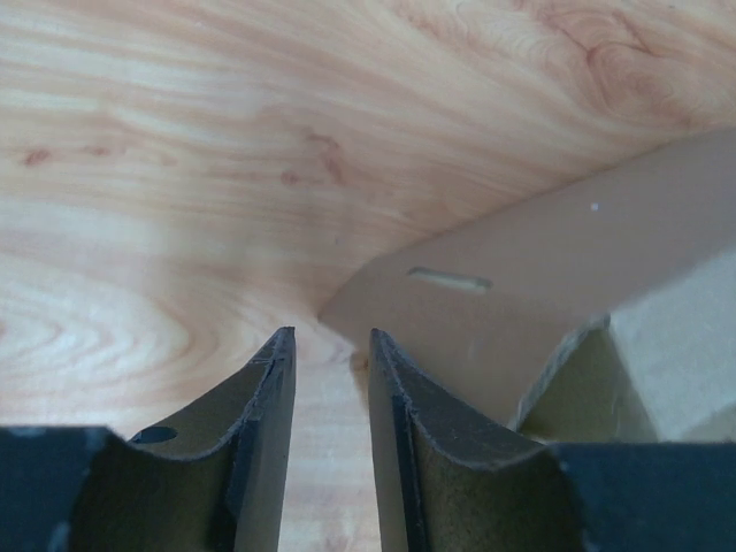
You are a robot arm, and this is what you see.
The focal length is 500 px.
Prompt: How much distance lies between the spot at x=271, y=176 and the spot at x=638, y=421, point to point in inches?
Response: 6.2 in

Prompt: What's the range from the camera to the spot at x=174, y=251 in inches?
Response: 7.7 in

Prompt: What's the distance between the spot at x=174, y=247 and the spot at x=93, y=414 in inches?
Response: 2.8 in

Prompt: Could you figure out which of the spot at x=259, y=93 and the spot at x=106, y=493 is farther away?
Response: The spot at x=259, y=93

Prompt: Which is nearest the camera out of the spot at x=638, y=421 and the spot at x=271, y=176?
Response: The spot at x=638, y=421

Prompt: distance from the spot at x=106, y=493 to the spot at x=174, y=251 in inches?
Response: 6.9 in

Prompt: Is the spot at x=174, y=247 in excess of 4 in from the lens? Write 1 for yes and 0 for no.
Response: 1

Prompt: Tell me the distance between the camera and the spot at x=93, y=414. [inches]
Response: 7.3 in

